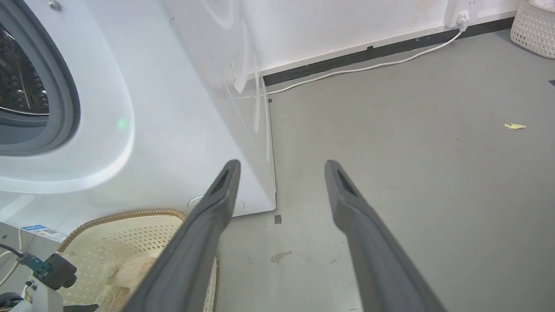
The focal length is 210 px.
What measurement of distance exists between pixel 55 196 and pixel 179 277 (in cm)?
49.0

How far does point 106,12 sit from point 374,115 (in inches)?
24.10

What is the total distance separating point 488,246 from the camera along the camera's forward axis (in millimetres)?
359

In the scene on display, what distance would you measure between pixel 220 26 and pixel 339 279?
0.479 meters

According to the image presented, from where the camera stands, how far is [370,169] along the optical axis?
0.511 meters

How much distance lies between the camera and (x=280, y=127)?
673 mm

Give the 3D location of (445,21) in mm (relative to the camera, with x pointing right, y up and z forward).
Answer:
(568, 445, 681)

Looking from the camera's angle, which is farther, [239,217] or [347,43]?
[347,43]

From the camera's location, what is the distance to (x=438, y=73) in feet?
2.113

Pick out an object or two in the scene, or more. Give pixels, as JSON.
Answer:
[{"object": "white woven basket", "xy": [535, 26]}, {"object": "yellow scrap", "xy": [515, 126]}, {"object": "white cable", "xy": [368, 67]}]

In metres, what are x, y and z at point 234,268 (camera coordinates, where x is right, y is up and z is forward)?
(-0.086, -0.241, 0.442)

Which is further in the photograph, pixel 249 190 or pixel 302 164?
pixel 302 164

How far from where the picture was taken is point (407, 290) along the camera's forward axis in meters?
0.055

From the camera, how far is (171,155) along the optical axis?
0.989ft

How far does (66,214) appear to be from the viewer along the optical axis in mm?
422

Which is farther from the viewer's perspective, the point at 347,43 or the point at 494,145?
the point at 347,43

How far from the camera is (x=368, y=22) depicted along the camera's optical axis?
26.18 inches

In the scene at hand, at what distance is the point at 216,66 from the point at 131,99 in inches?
4.01
